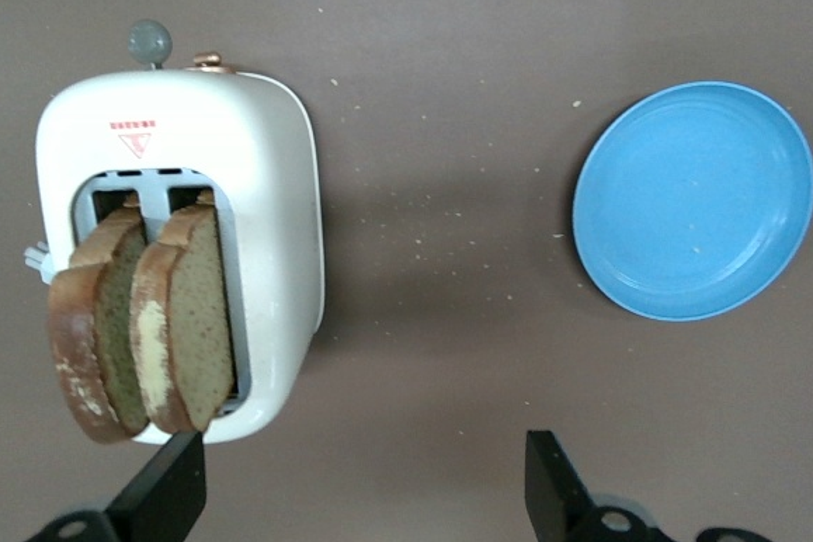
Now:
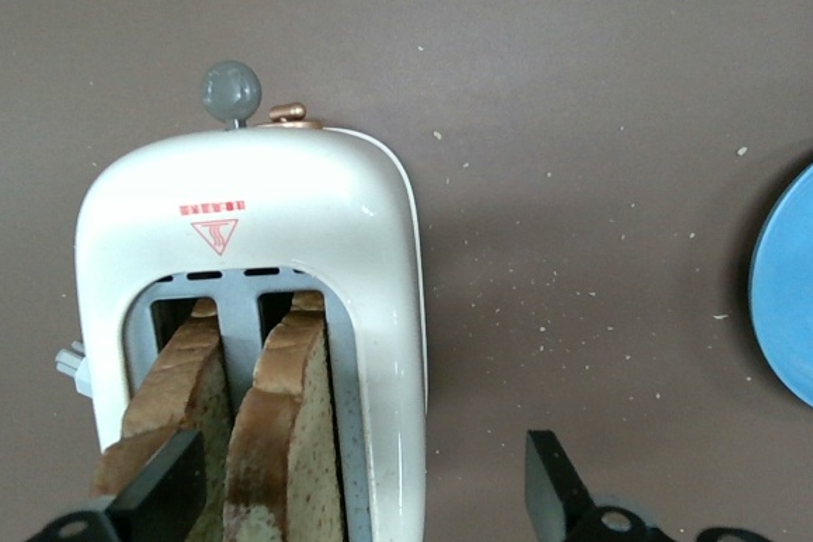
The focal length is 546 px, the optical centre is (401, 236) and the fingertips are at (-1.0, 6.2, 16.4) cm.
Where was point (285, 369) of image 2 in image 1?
[178, 231]
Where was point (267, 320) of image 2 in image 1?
[174, 206]
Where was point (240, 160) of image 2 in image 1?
[153, 92]
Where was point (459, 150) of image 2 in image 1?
[352, 95]
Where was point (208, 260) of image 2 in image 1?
[131, 162]
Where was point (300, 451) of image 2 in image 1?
[184, 279]
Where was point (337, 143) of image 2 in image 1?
[226, 82]
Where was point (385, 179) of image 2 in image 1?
[262, 109]
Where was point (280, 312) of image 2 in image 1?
[186, 203]
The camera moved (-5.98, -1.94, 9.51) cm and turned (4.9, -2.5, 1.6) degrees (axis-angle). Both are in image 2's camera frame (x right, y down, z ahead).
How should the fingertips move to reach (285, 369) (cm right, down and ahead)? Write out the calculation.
Same point in image 1: (178, 231)
Lens distortion: small
With the camera's turn undone = (178, 231) rotated by (-4.9, 2.5, -1.6) degrees = (205, 283)
Shift in y = 283 - 369 = -86 px
Pixels from centre = 283 - 236 = 47 px
Depth = (focal length * move down - pixels from centre * move ahead) / shift = (546 * (-1.94) - 47 * 9.51) / (-86) = (-1059.24 - 446.97) / (-86) = -1506.21 / (-86) = 17.5 cm
Right of the camera = (x - centre x) * depth / focal length = (285 - 401) * 17.5 / 546 = -3.7 cm
Down from the camera = (y - centre y) * depth / focal length = (369 - 236) * 17.5 / 546 = 4.3 cm
From the fingertips = (right, down, depth) - fingertips = (-3.7, 4.3, 17.5) - (-1.0, 6.2, 16.4) = (-2.7, -1.9, 1.1) cm
Would the fingertips close on that exact spot? no
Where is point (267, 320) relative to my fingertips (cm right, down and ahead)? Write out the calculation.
Same point in image 1: (174, 206)
Lens distortion: small
With the camera's turn undone = (174, 206) rotated by (-4.9, 2.5, -1.6) degrees = (201, 259)
Shift in x = 201 - 267 = -66 px
Pixels from centre = 201 - 401 = -200 px
Depth = (focal length * move right - pixels from centre * move ahead) / shift = (546 * (-5.98) - (-200) * 9.51) / (-66) = (-3265.08 - (-1902)) / (-66) = -1363.08 / (-66) = 20.7 cm
Right of the camera = (x - centre x) * depth / focal length = (267 - 401) * 20.7 / 546 = -5.1 cm
Down from the camera = (y - centre y) * depth / focal length = (320 - 236) * 20.7 / 546 = 3.2 cm
From the fingertips = (right, down, depth) - fingertips = (-5.1, 3.2, 20.7) - (-1.0, 6.2, 16.4) = (-4.1, -3.0, 4.3) cm
Would the fingertips close on that exact spot? no
